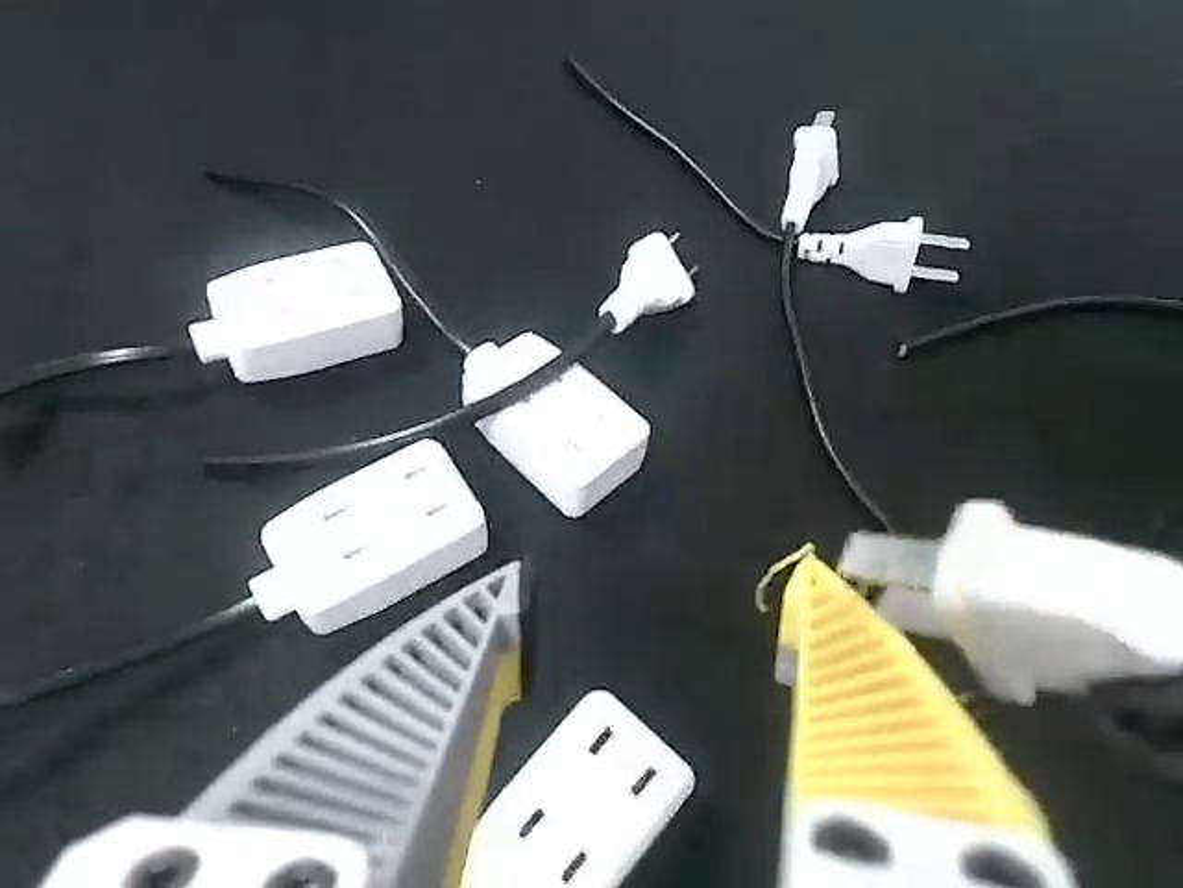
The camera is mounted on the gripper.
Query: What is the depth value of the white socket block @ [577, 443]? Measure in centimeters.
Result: Around 22.5 centimeters
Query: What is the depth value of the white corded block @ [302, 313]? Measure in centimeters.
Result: Around 23.9 centimeters
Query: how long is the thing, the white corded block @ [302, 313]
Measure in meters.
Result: Around 0.057 meters
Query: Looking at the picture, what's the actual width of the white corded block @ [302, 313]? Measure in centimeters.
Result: Around 3.3 centimeters
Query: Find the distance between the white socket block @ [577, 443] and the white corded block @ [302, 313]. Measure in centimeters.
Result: Around 8.7 centimeters
